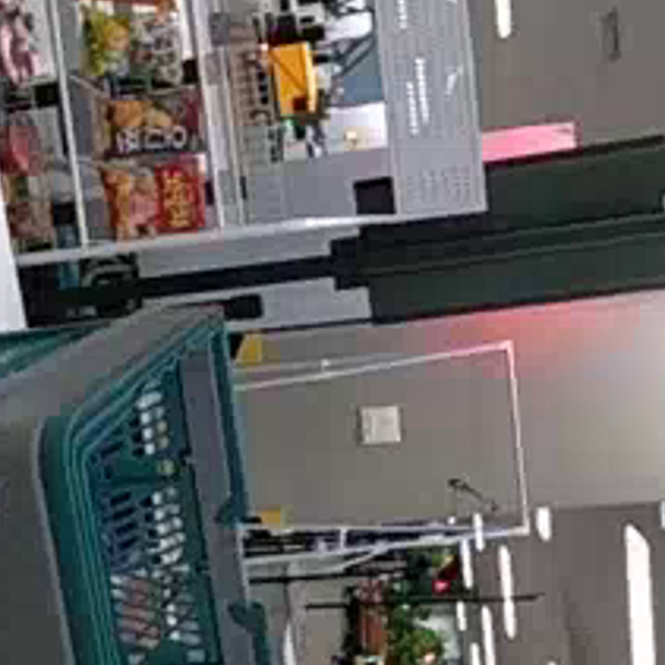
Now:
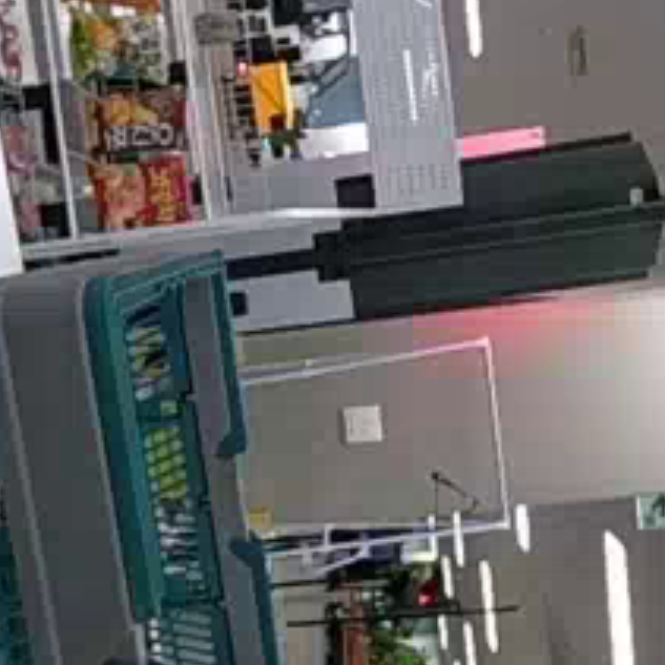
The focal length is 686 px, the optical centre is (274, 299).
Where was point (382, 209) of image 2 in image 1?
[402, 215]
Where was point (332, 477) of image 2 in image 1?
[349, 478]
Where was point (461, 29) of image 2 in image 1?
[489, 10]
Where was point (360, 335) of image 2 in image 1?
[379, 337]
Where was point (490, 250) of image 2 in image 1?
[514, 259]
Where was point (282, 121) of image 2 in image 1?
[304, 102]
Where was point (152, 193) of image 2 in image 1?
[165, 198]
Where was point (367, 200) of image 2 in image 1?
[386, 205]
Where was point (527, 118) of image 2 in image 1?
[558, 109]
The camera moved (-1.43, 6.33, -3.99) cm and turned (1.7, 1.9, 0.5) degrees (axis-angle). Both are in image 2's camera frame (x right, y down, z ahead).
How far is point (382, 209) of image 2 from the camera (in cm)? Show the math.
In image 1: (402, 215)
Lens distortion: small
Corrected for the turn = (402, 215) rotated by (-1.7, -1.9, -0.5) degrees = (378, 235)
Parallax in y = 235 - 209 = 26 px
Pixels from centre = 235 - 299 = -64 px
Depth = (focal length * move down - pixels from centre * move ahead) / parallax = (686 * 6.33 - (-64) * (-3.99)) / 26 = (4342.38 - 255.36) / 26 = 4087.02 / 26 = 157.2 cm
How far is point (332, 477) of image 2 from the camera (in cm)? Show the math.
In image 1: (349, 478)
Lens distortion: small
Corrected for the turn = (349, 478) rotated by (-1.7, -1.9, -0.5) degrees = (328, 499)
Parallax in y = 499 - 477 = 22 px
Pixels from centre = 499 - 299 = 200 px
Depth = (focal length * move down - pixels from centre * move ahead) / parallax = (686 * 6.33 - 200 * (-3.99)) / 22 = (4342.38 - (-798)) / 22 = 5140.38 / 22 = 233.7 cm
